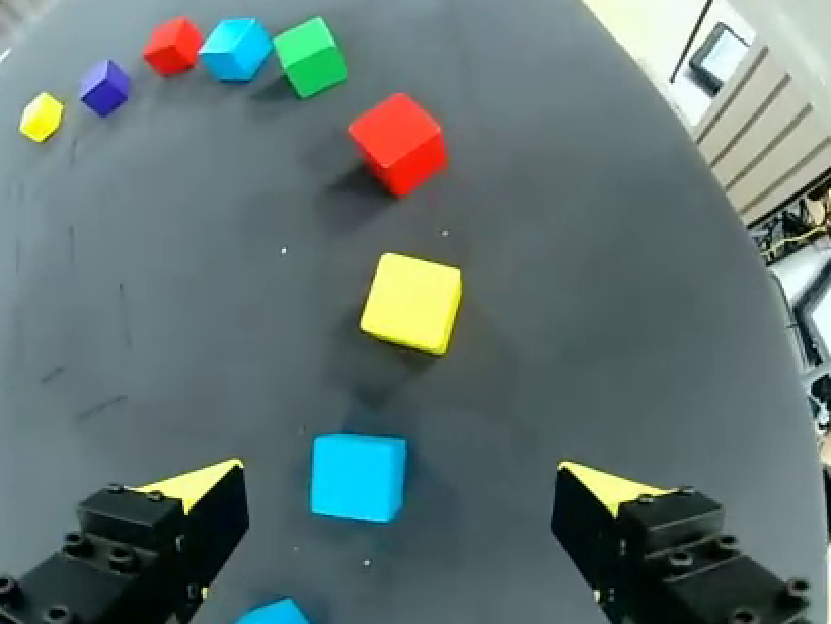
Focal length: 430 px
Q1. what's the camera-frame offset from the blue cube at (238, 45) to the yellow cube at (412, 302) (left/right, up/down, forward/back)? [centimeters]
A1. right: 9.9; down: 15.4; back: 4.8

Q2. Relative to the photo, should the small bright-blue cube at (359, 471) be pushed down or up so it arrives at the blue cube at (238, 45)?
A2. up

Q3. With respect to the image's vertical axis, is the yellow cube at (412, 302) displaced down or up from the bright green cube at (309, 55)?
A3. down

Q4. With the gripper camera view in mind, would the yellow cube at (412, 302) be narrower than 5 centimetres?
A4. Yes

